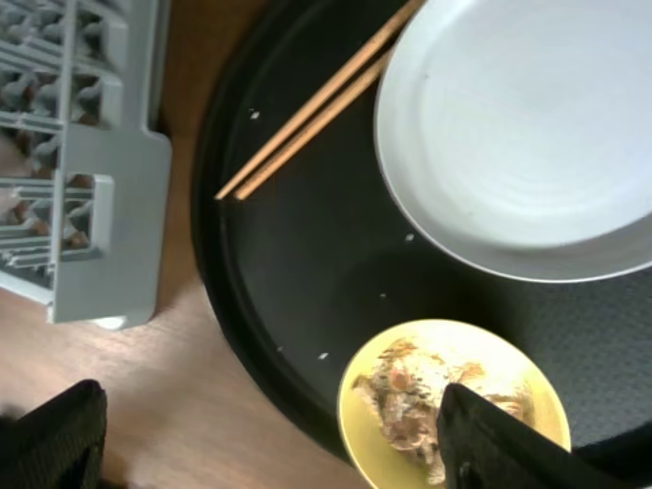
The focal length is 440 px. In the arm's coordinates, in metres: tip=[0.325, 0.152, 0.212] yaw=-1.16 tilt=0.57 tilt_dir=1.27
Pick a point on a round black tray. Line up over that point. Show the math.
Round black tray: pixel (322, 270)
Spot straight below the gripper: (416, 277)
Offset right in the picture ≈ -0.065 m
Offset up in the picture ≈ 0.000 m
Picture right, in the arm's axes = (cos(yaw), sin(yaw)) = (cos(-1.16), sin(-1.16)) = (0.399, -0.917)
Picture up, in the arm's axes = (-sin(yaw), cos(yaw)) = (0.917, 0.399)
Move = offset right · picture right + offset up · picture up = -0.065 · (0.399, -0.917) + 0.000 · (0.917, 0.399) = (-0.026, 0.060) m
Target = tip + move = (0.325, 0.152) + (-0.026, 0.060) = (0.299, 0.212) m
Length of the move = √((-0.026)² + 0.060²) = 0.065 m
Lined up before moving (within 0.02 m)? 0.065 ≥ 0.02, so no
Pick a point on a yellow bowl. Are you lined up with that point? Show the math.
Yellow bowl: pixel (376, 457)
Spot straight below the gripper: (416, 277)
Offset right in the picture ≈ -0.014 m
Offset up in the picture ≈ -0.104 m
Picture right, in the arm's axes = (cos(yaw), sin(yaw)) = (cos(-1.16), sin(-1.16)) = (0.399, -0.917)
Picture up, in the arm's axes = (-sin(yaw), cos(yaw)) = (0.917, 0.399)
Move = offset right · picture right + offset up · picture up = -0.014 · (0.399, -0.917) + (-0.104) · (0.917, 0.399) = (-0.101, -0.029) m
Target = tip + move = (0.325, 0.152) + (-0.101, -0.029) = (0.224, 0.123) m
Length of the move = √((-0.101)² + (-0.029)²) = 0.105 m
Lined up (within 0.02 m)? 0.105 ≥ 0.02, so no
